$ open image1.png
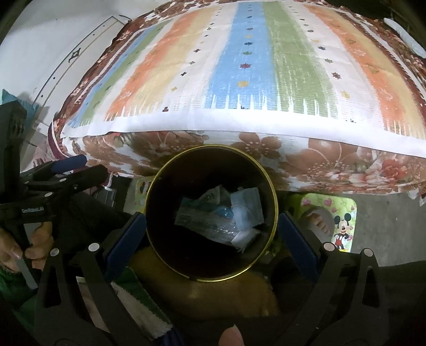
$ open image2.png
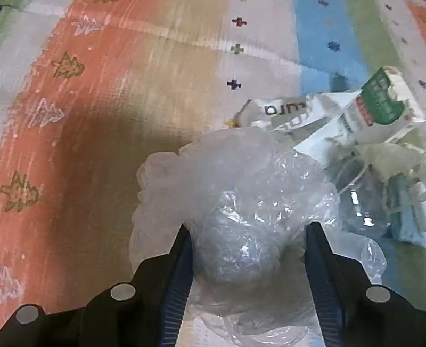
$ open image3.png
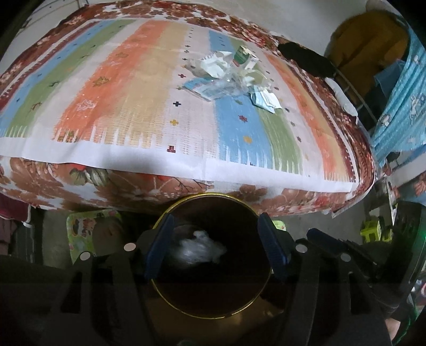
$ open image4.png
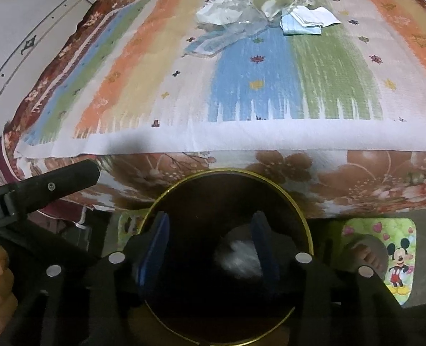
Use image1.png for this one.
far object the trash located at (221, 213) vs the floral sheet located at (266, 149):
the trash
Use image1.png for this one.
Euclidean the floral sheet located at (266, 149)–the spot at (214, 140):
9 cm
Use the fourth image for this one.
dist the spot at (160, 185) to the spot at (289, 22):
37 cm
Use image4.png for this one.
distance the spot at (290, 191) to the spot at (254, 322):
21 cm
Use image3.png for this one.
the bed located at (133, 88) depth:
27 cm
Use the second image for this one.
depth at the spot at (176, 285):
9 cm
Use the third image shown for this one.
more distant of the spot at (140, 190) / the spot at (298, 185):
the spot at (298, 185)
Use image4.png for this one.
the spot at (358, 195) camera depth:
31 cm
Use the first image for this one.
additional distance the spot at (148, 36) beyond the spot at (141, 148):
25 cm
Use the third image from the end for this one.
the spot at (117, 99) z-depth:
32 cm
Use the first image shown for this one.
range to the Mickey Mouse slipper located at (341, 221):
37 cm
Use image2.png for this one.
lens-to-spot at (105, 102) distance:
32 cm
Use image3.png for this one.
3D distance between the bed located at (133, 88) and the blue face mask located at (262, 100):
32 cm
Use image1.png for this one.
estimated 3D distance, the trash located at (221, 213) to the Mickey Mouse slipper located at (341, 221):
39 cm
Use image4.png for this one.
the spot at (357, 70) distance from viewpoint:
23 cm
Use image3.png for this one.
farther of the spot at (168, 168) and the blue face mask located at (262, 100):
the blue face mask located at (262, 100)
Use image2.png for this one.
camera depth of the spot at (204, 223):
11 cm
